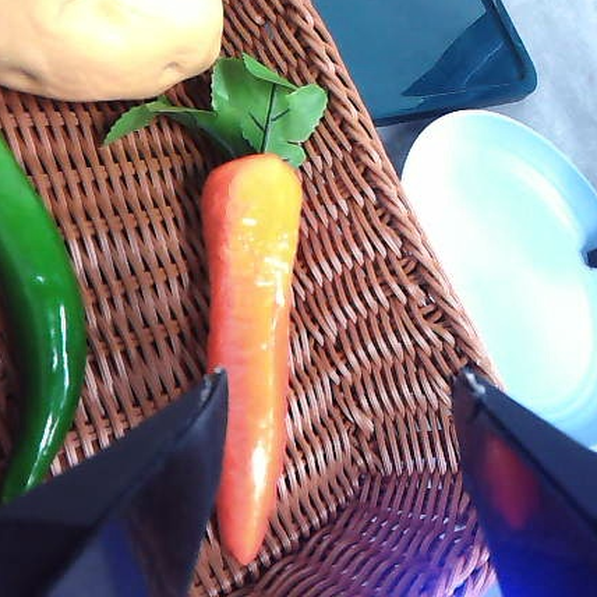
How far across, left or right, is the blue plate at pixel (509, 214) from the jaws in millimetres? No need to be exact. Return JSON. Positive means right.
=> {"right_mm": 105}
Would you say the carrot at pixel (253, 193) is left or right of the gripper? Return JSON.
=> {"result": "left"}
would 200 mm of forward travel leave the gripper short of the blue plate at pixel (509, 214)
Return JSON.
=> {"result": true}
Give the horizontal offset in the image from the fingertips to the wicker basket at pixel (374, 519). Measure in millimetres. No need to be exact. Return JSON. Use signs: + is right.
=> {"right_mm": 4}
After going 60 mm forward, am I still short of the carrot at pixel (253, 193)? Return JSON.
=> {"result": true}
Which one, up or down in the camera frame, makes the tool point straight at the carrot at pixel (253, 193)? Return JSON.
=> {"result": "up"}
